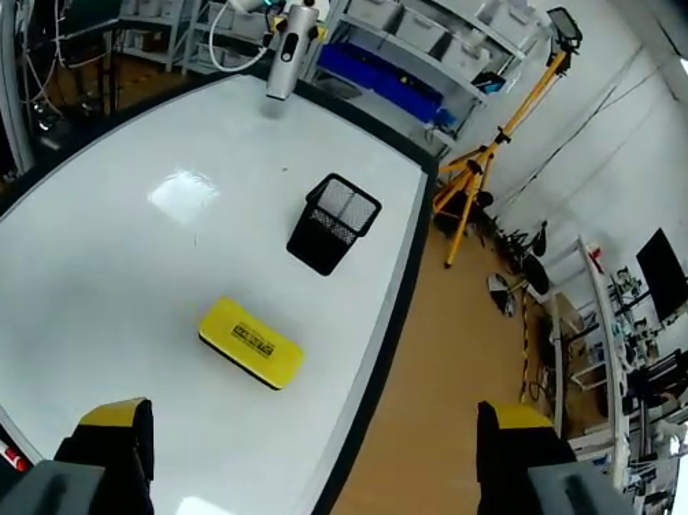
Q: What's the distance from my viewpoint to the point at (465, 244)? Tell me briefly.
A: Roughly 2130 mm from the viewpoint.
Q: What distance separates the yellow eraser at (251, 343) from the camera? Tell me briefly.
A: About 269 mm from the camera.
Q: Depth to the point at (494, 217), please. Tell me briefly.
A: Around 2495 mm.
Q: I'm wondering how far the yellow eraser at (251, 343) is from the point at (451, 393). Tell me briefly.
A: roughly 1378 mm
